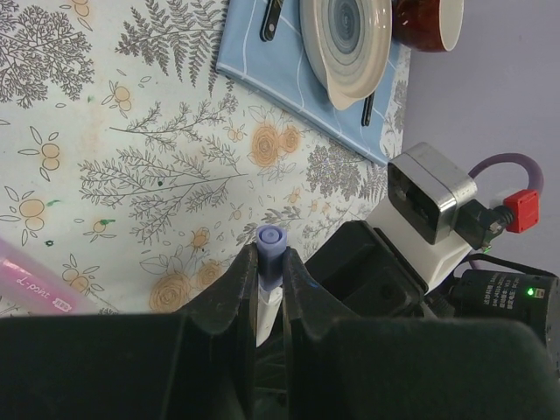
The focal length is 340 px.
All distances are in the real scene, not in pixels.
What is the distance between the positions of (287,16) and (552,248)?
538mm

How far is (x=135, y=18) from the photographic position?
0.768 feet

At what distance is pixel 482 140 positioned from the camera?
1.906 ft

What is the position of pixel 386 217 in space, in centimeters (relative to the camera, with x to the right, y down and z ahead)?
(7.1, 0.3, 21.5)

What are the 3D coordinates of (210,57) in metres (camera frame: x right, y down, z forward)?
(-0.052, -0.130, 0.285)

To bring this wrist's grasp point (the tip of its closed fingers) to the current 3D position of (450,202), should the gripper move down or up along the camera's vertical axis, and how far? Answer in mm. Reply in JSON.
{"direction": "up", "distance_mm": 23}

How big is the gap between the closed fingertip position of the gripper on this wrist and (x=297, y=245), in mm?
278

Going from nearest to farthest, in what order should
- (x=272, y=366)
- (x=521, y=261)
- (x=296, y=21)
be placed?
(x=272, y=366) → (x=296, y=21) → (x=521, y=261)

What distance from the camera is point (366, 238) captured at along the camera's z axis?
0.20 m

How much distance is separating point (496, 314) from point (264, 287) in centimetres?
16.5

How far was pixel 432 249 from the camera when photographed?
191 millimetres

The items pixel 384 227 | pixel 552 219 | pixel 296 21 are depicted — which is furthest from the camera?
pixel 552 219

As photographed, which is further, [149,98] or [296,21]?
[296,21]

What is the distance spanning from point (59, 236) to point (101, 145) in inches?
2.58

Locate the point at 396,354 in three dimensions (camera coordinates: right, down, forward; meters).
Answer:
(0.011, 0.013, 0.032)

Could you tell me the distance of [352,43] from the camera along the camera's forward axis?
0.42 m

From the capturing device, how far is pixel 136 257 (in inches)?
10.37

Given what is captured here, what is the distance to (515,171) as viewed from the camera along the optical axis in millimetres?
557

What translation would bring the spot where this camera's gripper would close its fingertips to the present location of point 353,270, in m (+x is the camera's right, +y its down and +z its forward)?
(0.050, 0.016, 0.056)

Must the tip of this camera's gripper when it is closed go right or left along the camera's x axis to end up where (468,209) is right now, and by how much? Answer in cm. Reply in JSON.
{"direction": "right", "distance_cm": 9.5}

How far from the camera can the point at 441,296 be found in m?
0.25

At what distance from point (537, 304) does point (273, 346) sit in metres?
0.16

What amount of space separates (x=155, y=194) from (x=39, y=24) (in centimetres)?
12.6

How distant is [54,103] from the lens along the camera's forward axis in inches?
8.11

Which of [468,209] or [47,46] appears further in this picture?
[47,46]

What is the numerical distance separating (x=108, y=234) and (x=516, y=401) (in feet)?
0.84

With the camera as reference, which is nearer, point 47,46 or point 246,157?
point 47,46
